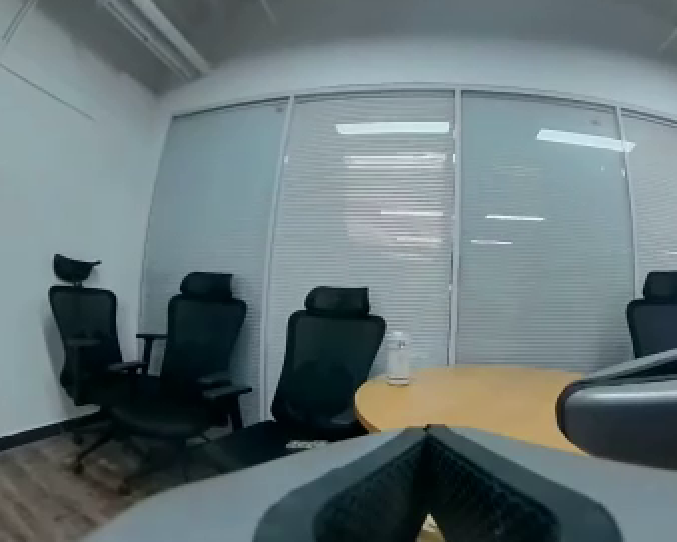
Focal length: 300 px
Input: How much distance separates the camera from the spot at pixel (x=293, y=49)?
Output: 1992 mm
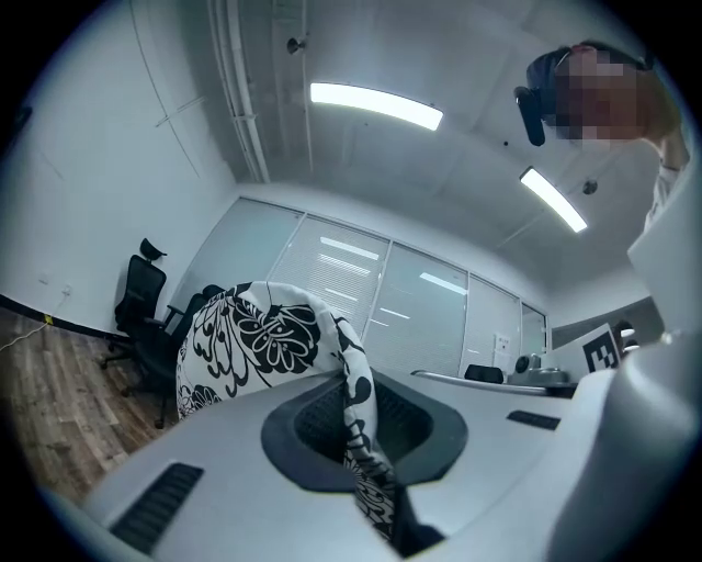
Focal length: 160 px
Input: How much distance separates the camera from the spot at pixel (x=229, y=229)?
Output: 1716 mm
